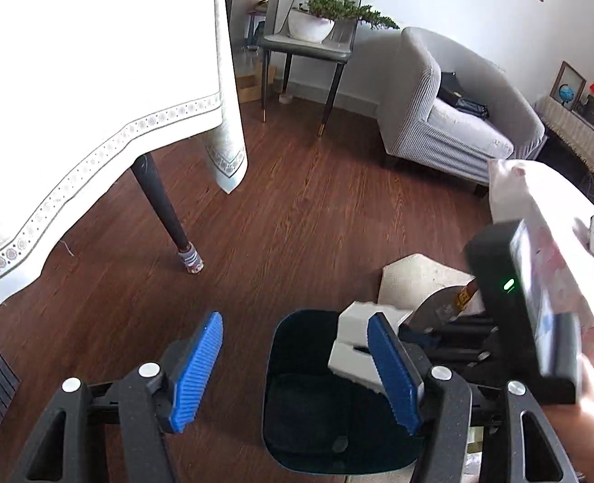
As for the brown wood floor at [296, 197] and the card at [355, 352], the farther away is the brown wood floor.
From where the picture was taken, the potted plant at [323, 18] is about 38 in away.
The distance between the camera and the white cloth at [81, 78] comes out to 6 in.
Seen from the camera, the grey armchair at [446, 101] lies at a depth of 41 in.
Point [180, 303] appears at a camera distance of 25 in.
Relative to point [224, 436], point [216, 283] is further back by 9 in.
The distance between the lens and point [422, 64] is 31 in.
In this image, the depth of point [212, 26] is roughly 10 in.
